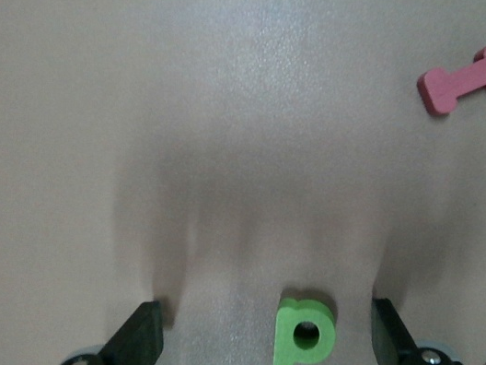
**The distance from the gripper fingertips to the rounded green foam letter is what (cm)?**
2.3cm

